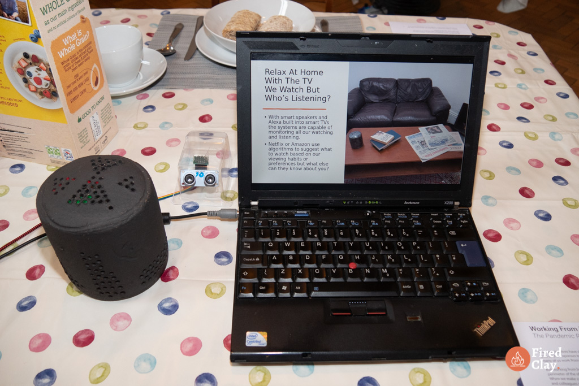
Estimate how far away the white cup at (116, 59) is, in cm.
91.0
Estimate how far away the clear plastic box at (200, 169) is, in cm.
74.6
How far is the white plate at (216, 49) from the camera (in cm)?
104.0
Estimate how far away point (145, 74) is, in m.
0.967
